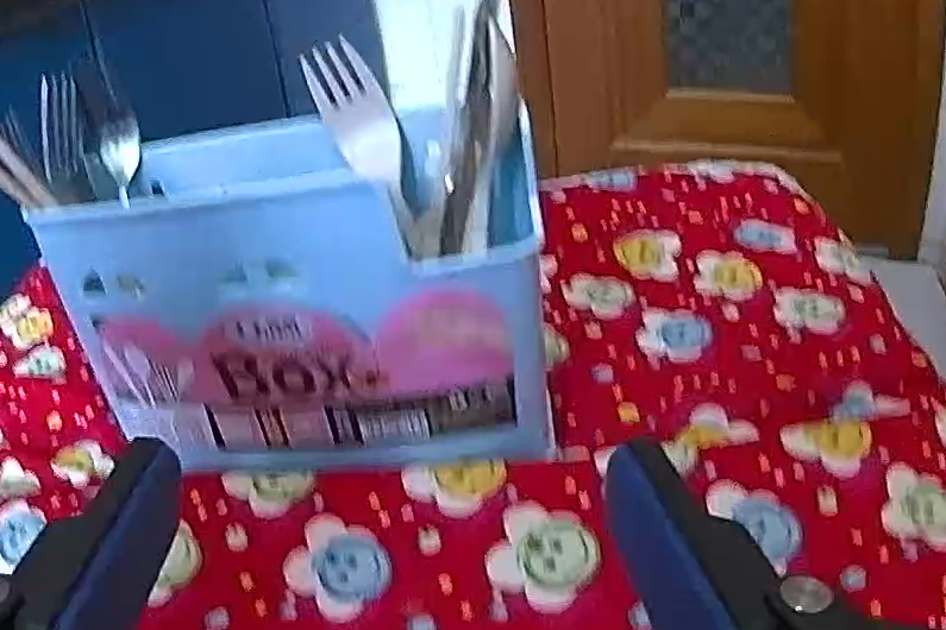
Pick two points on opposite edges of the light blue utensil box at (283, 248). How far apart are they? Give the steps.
Real span ≈ 14.2 cm
Opposite edges: (277, 121), (296, 468)
Span in the image = √((296 − 277)² + (468 − 121)²) = 348 px
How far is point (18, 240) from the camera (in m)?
0.740
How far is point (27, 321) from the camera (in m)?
0.463
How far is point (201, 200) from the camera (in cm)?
23.7
